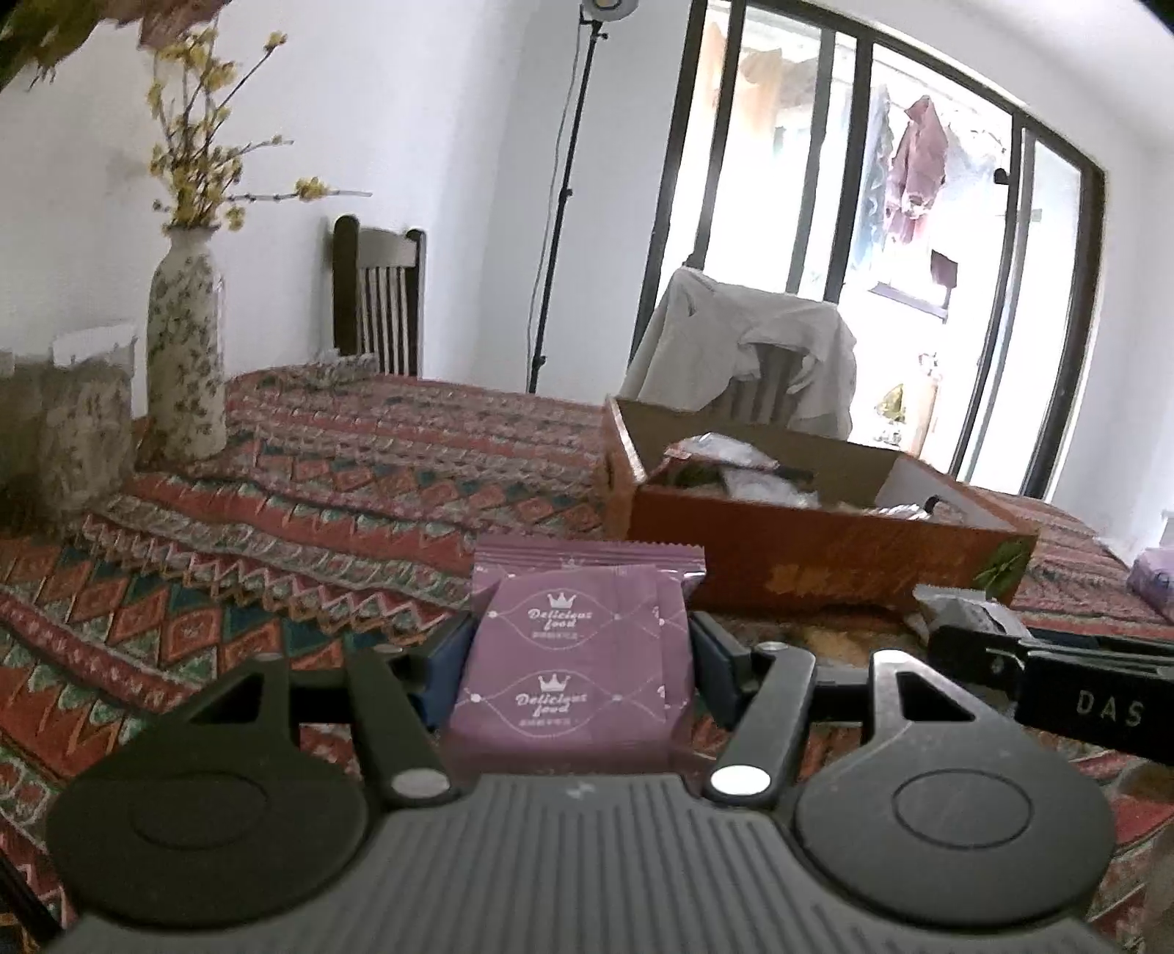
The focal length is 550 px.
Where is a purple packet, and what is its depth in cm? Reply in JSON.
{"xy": [564, 671], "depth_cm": 11.7}
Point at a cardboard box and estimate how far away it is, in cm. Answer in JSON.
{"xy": [768, 558], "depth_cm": 30.0}
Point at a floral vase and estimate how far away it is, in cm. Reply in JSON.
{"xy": [185, 332], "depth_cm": 33.1}
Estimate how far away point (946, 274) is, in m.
3.03
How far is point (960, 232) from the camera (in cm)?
239.6
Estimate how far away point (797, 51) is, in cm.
166.5
